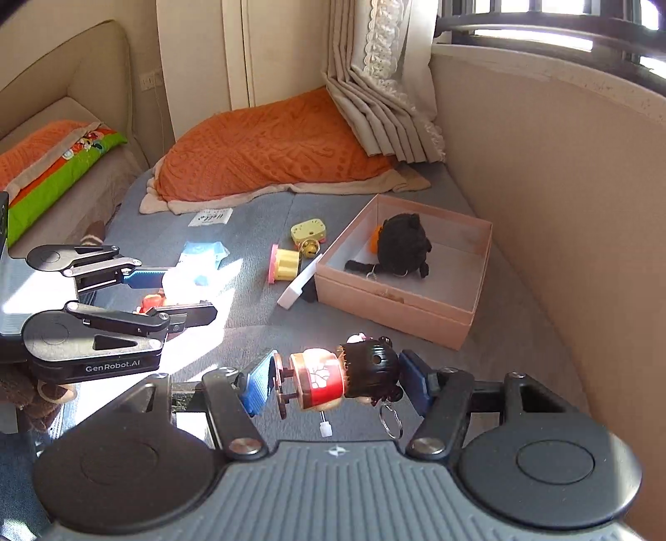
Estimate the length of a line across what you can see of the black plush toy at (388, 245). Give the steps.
Physical span ≈ 8.2 cm
Opposite edges: (388, 218), (388, 274)
Apparent span = 274 - 218 = 56 px
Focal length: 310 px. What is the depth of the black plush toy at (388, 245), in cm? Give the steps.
Distance = focal length · physical span / apparent span = 310 · 8.2 / 56 = 45.4 cm
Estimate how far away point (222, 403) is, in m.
0.073
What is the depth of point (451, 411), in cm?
6.8
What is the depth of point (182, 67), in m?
0.718
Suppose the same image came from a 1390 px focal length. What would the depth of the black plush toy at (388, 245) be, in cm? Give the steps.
Distance = focal length · physical span / apparent span = 1390 · 8.2 / 56 = 203.5 cm
